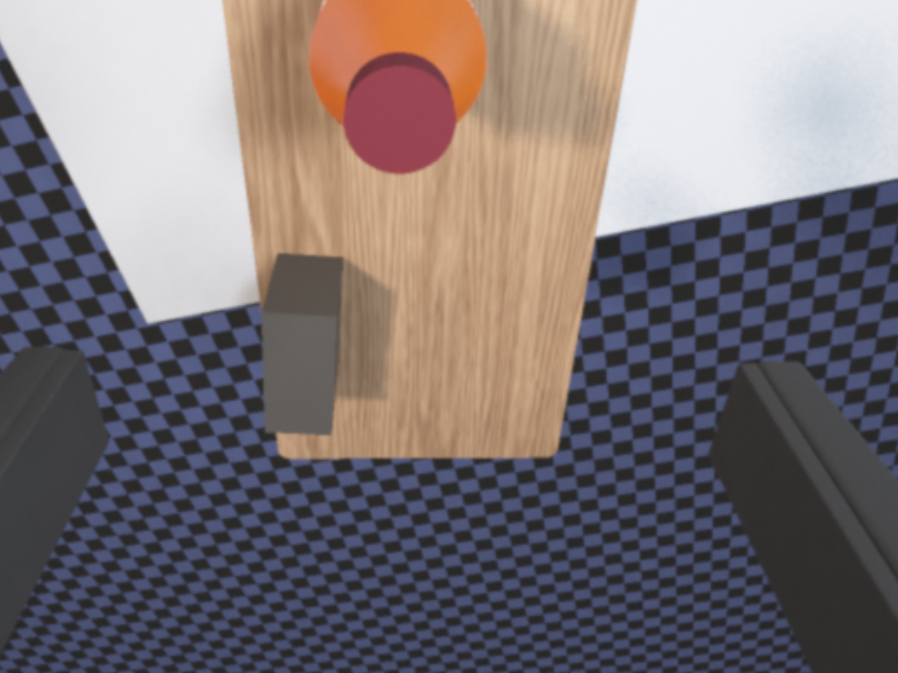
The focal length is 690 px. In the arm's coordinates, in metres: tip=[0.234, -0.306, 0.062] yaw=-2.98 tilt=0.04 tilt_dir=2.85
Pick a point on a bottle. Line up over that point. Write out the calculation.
Bottle: pixel (397, 23)
Spot straight below the gripper: (398, 87)
Offset right in the image ~ -0.001 m
Offset up in the image ~ 0.009 m
Image right, in the arm's axes = (cos(yaw), sin(yaw)) = (cos(-2.98), sin(-2.98)) = (-0.987, -0.161)
Image up, in the arm's axes = (-sin(yaw), cos(yaw)) = (0.161, -0.987)
Move = offset right * image right + offset up * image up = -0.001 * (-0.987, -0.161) + 0.009 * (0.161, -0.987) = (0.002, -0.009) m
Goal = tip + move = (0.234, -0.306) + (0.002, -0.009) = (0.236, -0.315) m
Distance to move = sqrt(0.002**2 + (-0.009)**2) = 0.009 m
Lined up already (within 0.02 m)? 0.009 < 0.02, so yes
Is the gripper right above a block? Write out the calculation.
Block: pixel (302, 344)
Spot straight below the gripper: (398, 87)
Offset right in the image ~ -0.050 m
Offset up in the image ~ -0.180 m
Image right, in the arm's axes = (cos(yaw), sin(yaw)) = (cos(-2.98), sin(-2.98)) = (-0.987, -0.161)
Image up, in the arm's axes = (-sin(yaw), cos(yaw)) = (0.161, -0.987)
Move = offset right * image right + offset up * image up = -0.050 * (-0.987, -0.161) + (-0.180) * (0.161, -0.987) = (0.020, 0.186) m
Goal = tip + move = (0.234, -0.306) + (0.020, 0.186) = (0.254, -0.120) m
Distance to move = sqrt(0.020**2 + 0.186**2) = 0.187 m
Lined up (within 0.02 m)? 0.187 >= 0.02, so no
